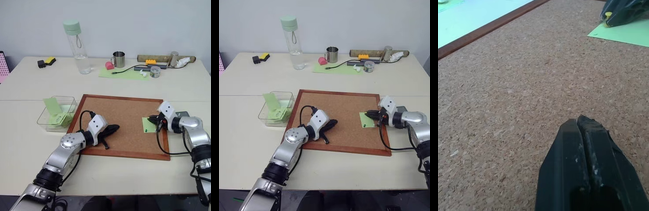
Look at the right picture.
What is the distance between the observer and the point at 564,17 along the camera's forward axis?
217 millimetres

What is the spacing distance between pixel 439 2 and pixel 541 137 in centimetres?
41.0

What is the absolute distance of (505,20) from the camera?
0.235 meters

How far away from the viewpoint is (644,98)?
0.116m

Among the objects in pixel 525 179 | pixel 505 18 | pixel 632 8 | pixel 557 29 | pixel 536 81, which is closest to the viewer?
pixel 525 179

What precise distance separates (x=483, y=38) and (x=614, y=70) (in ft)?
0.469

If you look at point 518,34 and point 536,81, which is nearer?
point 536,81

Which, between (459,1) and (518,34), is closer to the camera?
(518,34)

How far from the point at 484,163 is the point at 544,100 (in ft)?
0.172

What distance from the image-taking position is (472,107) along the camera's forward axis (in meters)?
0.138

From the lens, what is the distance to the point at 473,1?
1.190 ft

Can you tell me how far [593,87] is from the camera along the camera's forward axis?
0.429 ft

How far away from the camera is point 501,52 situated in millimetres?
185

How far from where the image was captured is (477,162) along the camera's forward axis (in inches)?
4.20

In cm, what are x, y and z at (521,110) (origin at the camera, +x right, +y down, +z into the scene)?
(-1.4, 0.3, 12.8)

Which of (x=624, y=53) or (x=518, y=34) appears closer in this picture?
(x=624, y=53)

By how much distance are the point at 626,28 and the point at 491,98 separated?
0.138m

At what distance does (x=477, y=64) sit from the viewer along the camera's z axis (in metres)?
0.178

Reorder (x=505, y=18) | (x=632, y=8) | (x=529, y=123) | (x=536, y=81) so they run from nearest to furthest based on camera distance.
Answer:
(x=529, y=123), (x=536, y=81), (x=632, y=8), (x=505, y=18)

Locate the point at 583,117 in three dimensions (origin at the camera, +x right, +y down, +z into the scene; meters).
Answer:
(0.021, 0.006, 0.101)

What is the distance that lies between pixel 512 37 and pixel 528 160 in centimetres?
14.2

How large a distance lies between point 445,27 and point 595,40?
8.82 inches

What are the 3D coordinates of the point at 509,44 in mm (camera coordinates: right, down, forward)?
(-32, -59, 193)
